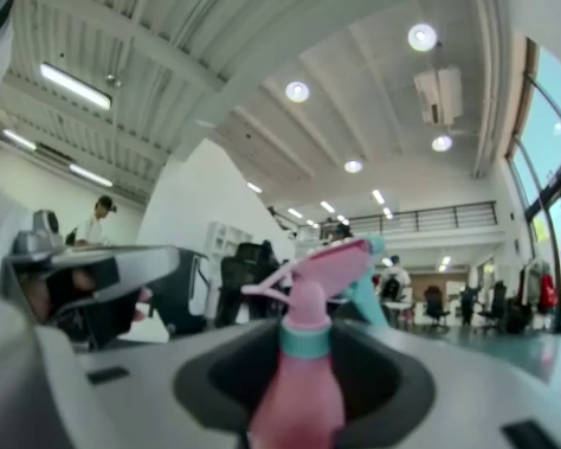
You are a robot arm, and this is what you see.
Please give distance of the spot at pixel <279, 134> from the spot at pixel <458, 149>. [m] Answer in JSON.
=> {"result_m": 6.20}
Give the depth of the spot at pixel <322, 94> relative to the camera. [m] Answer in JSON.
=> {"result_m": 4.43}
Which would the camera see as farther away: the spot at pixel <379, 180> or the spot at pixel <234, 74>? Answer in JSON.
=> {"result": "spot at pixel <379, 180>"}
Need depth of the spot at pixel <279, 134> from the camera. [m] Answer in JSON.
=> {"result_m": 6.24}
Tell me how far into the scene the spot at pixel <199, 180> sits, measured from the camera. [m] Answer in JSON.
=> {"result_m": 3.54}
